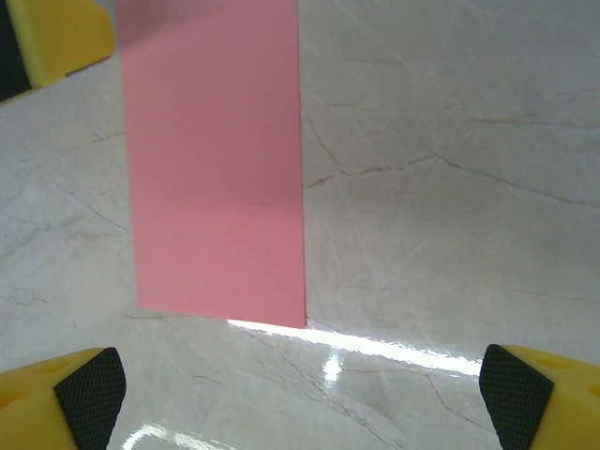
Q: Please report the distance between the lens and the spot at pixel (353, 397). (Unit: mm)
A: 160 millimeters from the camera.
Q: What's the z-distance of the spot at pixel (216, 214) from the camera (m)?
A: Around 0.175 meters.
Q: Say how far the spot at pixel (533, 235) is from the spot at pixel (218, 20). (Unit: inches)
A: My estimate is 6.1 inches.
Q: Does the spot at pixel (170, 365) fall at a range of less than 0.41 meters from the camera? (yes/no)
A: Yes
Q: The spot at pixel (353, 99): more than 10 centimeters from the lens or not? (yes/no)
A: Yes
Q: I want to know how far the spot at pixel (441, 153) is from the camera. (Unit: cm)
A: About 13.4 centimeters from the camera.
